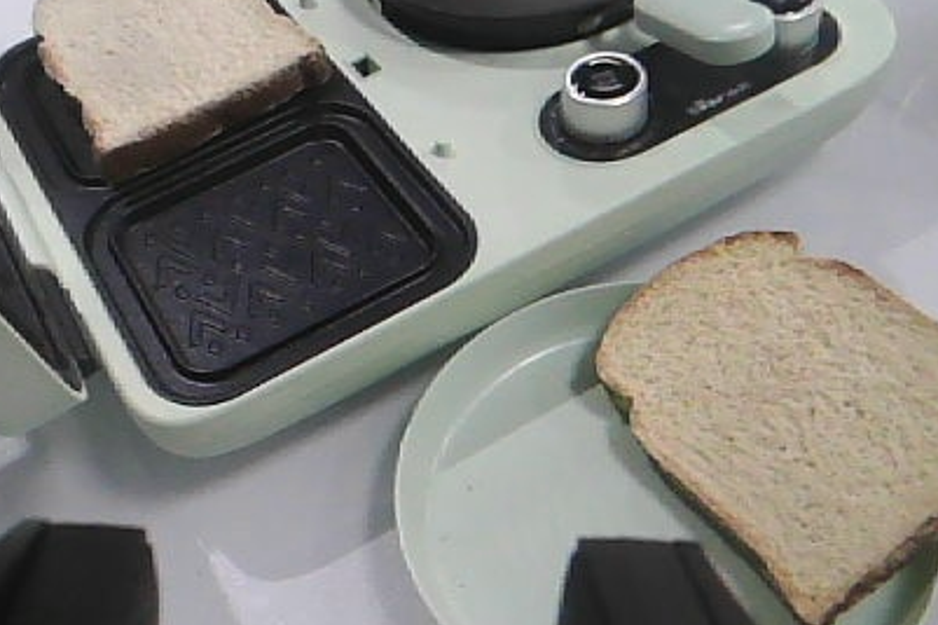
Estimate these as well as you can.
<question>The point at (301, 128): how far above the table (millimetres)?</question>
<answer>about 61 millimeters</answer>
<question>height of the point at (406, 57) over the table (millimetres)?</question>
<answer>about 61 millimeters</answer>
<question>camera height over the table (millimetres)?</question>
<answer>about 381 millimeters</answer>
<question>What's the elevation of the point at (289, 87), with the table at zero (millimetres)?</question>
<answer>about 68 millimeters</answer>
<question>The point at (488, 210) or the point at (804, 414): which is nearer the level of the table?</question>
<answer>the point at (804, 414)</answer>
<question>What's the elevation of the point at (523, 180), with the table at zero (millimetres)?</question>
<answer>about 60 millimeters</answer>
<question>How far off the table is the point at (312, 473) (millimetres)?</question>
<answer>about 0 millimeters</answer>
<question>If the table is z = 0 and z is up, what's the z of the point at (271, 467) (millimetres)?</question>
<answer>about 0 millimeters</answer>
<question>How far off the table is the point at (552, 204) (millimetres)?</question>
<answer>about 60 millimeters</answer>
